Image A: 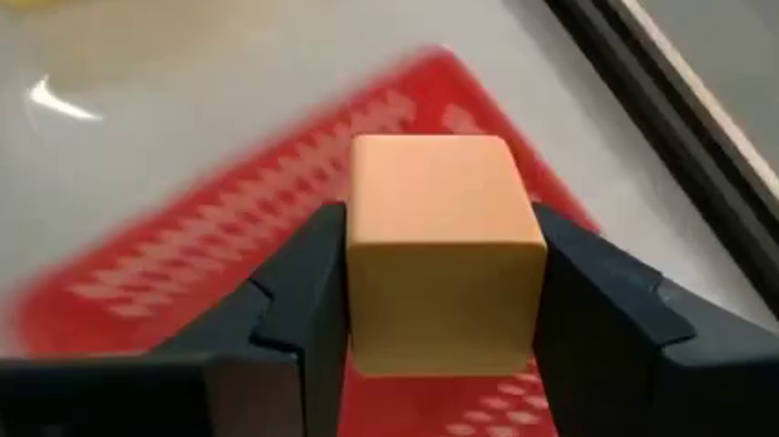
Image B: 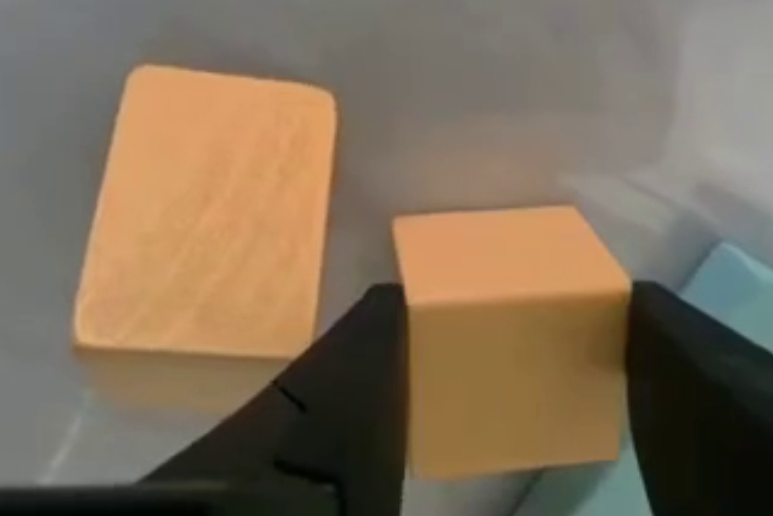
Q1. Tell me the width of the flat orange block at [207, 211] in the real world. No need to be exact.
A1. 29 mm

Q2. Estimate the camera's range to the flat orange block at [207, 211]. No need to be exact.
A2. 102 mm

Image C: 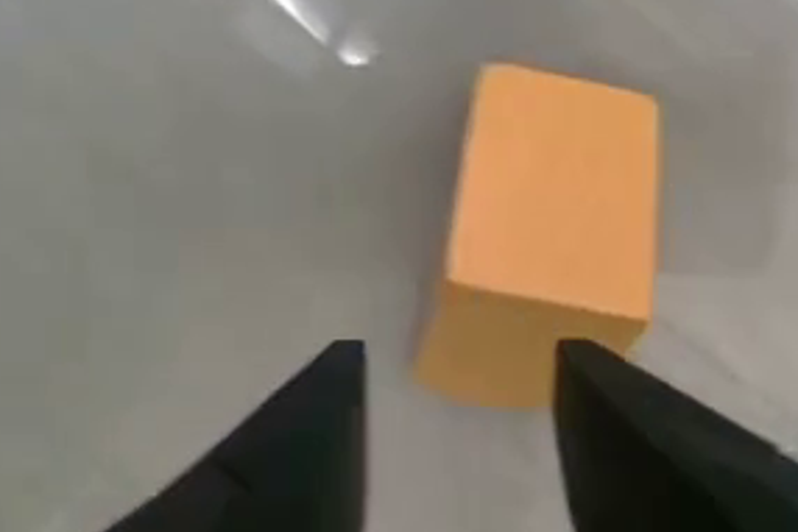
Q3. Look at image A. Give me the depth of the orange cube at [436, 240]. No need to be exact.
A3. 82 mm

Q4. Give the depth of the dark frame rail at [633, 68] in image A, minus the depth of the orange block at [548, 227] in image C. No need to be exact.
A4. 108 mm

